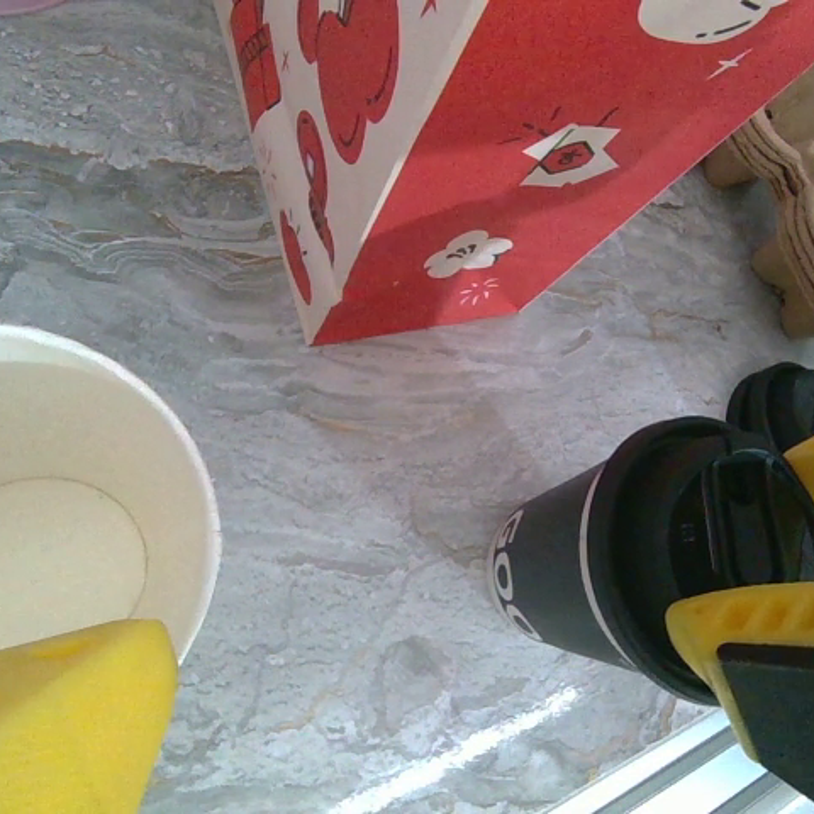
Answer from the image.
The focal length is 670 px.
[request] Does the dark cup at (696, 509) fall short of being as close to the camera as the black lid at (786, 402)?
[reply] no
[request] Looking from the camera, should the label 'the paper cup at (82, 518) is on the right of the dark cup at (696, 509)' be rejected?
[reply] yes
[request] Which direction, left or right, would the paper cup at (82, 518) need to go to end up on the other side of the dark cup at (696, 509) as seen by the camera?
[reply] right
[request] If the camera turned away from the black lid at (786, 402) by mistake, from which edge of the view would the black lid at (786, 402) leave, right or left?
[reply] right
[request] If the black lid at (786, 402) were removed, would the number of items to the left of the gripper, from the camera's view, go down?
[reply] no
